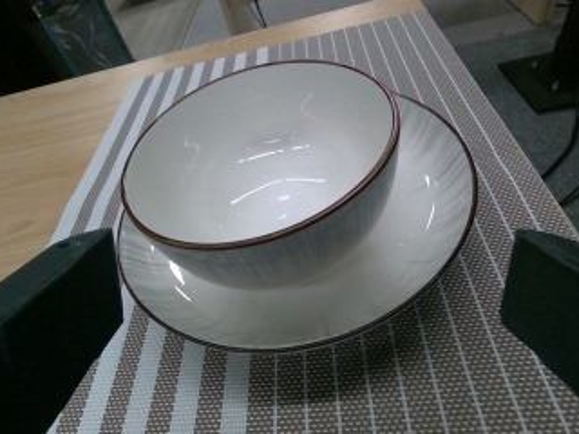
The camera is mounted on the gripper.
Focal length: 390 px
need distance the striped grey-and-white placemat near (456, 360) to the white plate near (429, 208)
around 7.2 cm

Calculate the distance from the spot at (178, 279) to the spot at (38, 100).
around 37.2 cm

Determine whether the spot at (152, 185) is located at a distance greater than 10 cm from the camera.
yes

